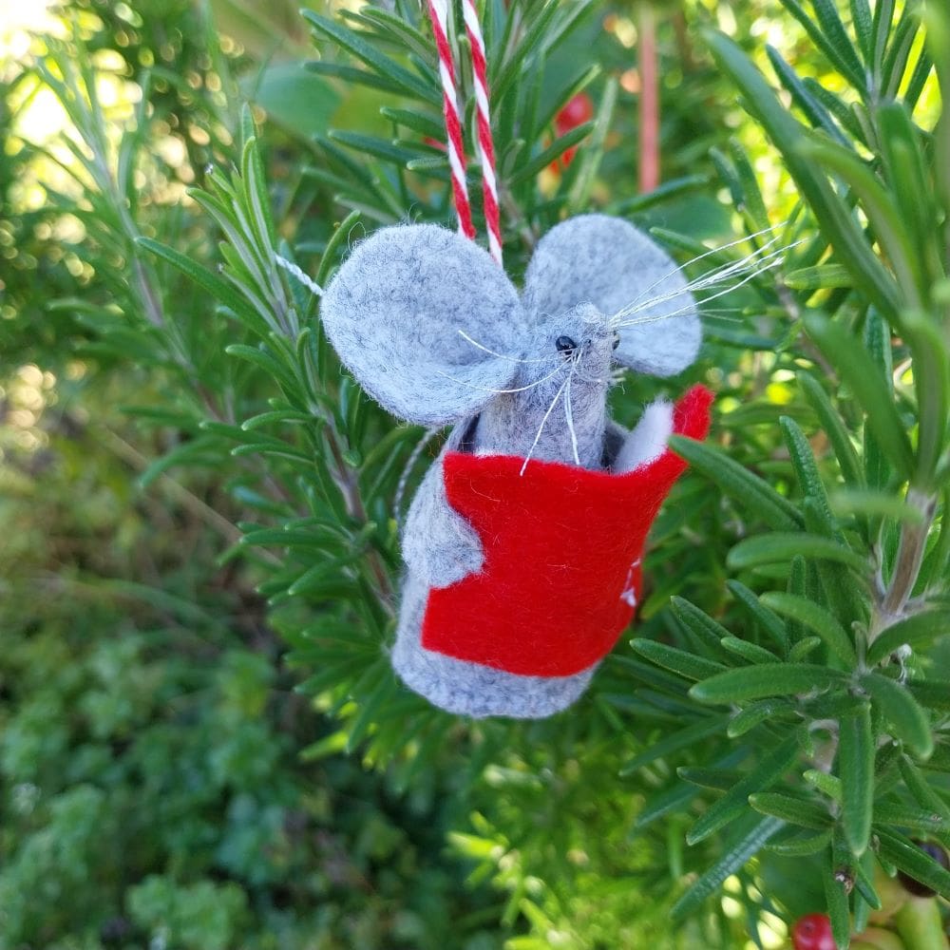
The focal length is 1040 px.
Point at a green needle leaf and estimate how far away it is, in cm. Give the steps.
Pixel: (857, 776)
Edges: (857, 710), (857, 856)
Apparent size = 856 - 710 = 146 px
True size ~ 2.2 cm
Depth = focal length * true size / apparent size = 1040 * 2.2 / 146 = 15.7 cm
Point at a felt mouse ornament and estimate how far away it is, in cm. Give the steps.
Pixel: (519, 446)
Edges: (522, 716), (538, 245)
Apparent size = sqrt((538 - 522)**2 + (716 - 245)**2) = 471 px
True size ~ 8.4 cm
Depth = focal length * true size / apparent size = 1040 * 8.4 / 471 = 18.5 cm
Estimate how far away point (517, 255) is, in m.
0.239
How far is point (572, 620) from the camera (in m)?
0.191
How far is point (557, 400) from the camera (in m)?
0.179
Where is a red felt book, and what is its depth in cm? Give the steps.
Pixel: (550, 557)
Edges: (456, 656), (704, 389)
Apparent size = sqrt((704 - 456)**2 + (656 - 389)**2) = 364 px
True size ~ 6.4 cm
Depth = focal length * true size / apparent size = 1040 * 6.4 / 364 = 18.3 cm
